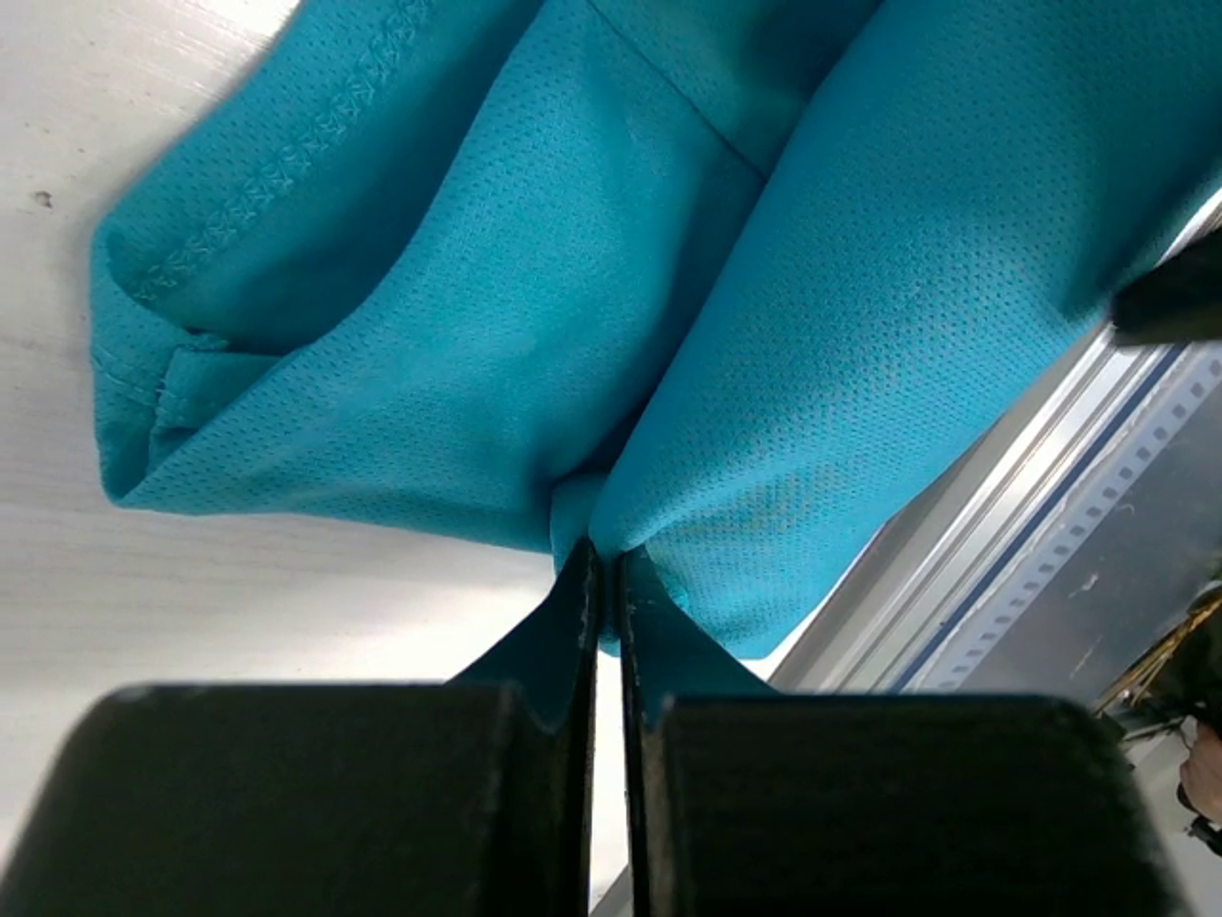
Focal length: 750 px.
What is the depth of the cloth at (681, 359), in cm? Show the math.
Real size ~ 14.5 cm
Opposite edges: (92, 359), (1053, 359)
Apparent size = 1053 - 92 = 961 px
Depth = focal length * real size / apparent size = 750 * 14.5 / 961 = 11.3 cm
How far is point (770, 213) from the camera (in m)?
0.12
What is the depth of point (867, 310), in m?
0.12
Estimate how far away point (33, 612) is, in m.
0.12
